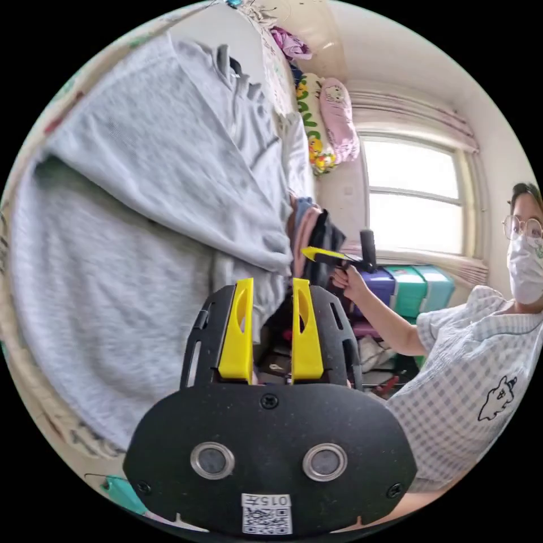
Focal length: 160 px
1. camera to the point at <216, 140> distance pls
Around 16.8 cm.
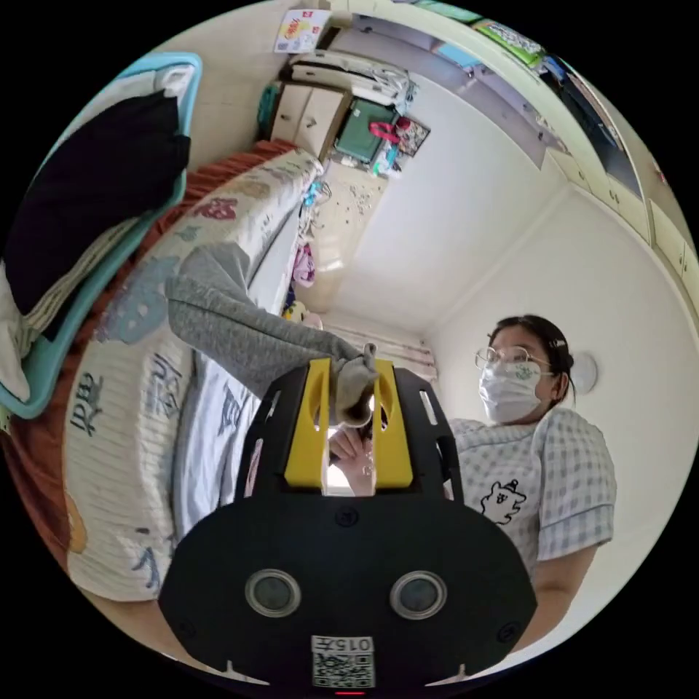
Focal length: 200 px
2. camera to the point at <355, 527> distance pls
Around 4.3 cm.
